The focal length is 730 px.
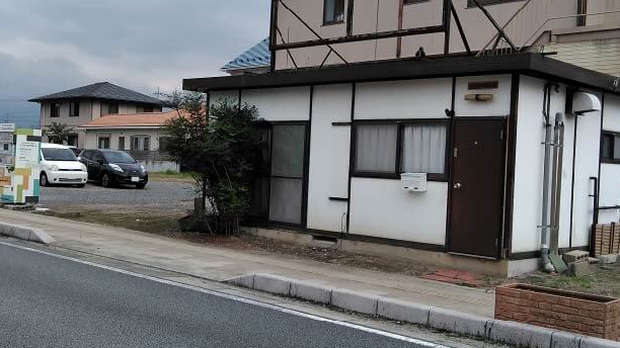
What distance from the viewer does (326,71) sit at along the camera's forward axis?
1297 centimetres

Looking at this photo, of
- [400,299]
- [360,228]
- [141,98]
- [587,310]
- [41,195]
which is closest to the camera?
[587,310]

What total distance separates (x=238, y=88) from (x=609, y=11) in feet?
24.8

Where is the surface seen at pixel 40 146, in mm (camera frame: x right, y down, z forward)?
(-7348, -755, 19509)

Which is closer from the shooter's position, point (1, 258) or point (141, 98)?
point (1, 258)

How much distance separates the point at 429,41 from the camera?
17700 millimetres

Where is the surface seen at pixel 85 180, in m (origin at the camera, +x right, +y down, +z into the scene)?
(-8.65, 0.26, 27.77)

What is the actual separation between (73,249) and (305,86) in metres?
5.08

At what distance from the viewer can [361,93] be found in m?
12.8

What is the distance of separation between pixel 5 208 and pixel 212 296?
11.9 meters

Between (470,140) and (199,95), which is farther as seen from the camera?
(199,95)

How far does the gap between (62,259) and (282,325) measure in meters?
5.06

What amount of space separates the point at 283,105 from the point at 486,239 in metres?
4.86

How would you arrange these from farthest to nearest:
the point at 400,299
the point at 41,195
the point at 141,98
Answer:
the point at 141,98 > the point at 41,195 > the point at 400,299

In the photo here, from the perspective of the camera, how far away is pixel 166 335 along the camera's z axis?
6501mm

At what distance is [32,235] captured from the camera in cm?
1311

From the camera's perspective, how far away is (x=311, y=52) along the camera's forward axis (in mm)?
20204

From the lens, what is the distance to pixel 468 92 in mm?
11382

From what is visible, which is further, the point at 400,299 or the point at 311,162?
the point at 311,162

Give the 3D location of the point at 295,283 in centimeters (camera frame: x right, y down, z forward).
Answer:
(-18, 134, 900)

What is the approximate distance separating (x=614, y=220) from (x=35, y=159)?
13.9 metres

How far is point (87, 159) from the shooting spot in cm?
3020

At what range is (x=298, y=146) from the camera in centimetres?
1375
